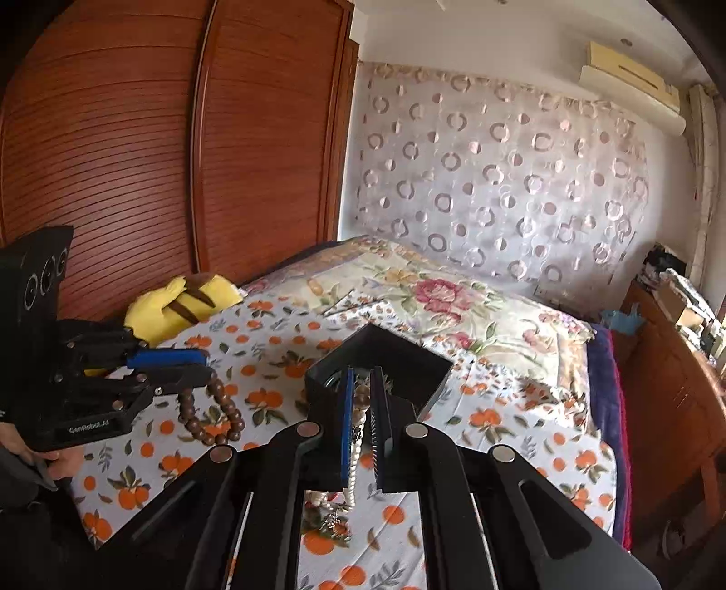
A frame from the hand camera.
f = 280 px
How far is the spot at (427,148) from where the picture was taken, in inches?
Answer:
About 71.3 in.
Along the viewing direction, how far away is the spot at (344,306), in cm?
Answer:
About 99.7 cm.
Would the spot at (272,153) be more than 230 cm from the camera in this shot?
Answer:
No.
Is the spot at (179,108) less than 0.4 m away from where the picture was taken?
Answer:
No.
